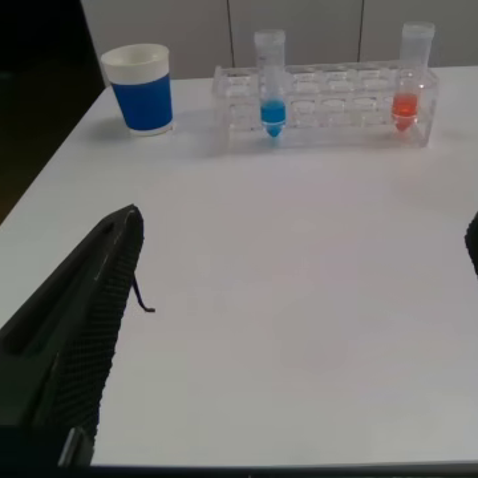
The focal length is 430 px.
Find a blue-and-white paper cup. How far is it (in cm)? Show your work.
Position in the image: (134, 64)
Edges: (134, 45), (140, 134)
Apparent span = √((140 − 134)² + (134 − 45)²) = 89 px
True span ≈ 10.5 cm
Depth = focal length × true span / apparent span = 430 × 10.5 / 89 = 50.7 cm
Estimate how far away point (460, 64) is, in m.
1.133
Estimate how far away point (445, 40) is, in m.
1.133
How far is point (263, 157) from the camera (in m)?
0.482
